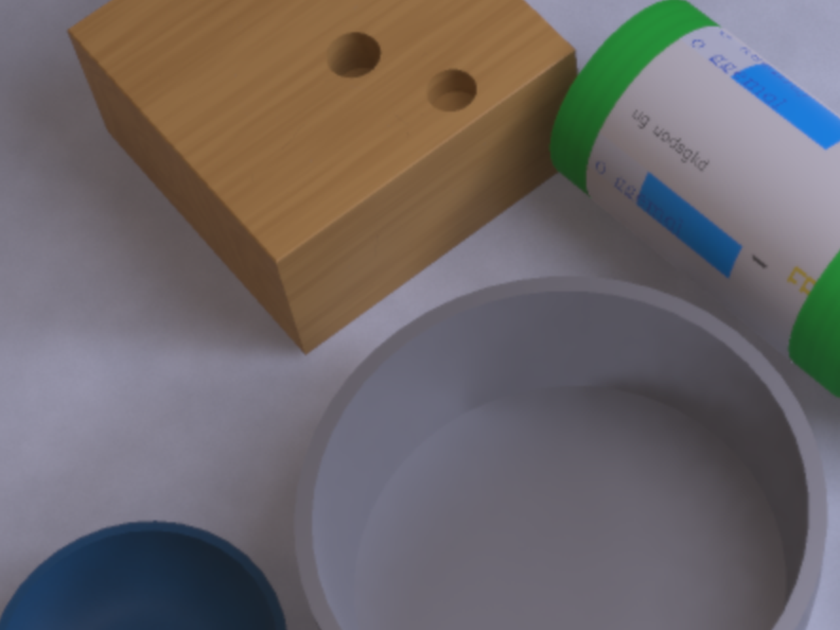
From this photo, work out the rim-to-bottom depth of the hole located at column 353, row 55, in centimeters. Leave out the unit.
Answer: 1.8
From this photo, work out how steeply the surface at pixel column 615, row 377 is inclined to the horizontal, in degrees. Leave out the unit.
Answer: 77
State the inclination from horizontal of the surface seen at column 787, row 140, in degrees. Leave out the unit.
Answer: 6
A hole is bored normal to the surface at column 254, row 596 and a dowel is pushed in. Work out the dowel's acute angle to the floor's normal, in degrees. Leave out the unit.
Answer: 59
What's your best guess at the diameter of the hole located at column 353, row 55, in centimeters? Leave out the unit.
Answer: 1.6
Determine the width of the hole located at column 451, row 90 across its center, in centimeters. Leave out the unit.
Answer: 1.5
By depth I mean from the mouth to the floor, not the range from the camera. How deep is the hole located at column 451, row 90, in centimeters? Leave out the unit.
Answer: 1.1
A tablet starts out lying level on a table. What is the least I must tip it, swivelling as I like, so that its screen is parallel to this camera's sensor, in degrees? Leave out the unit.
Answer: 30
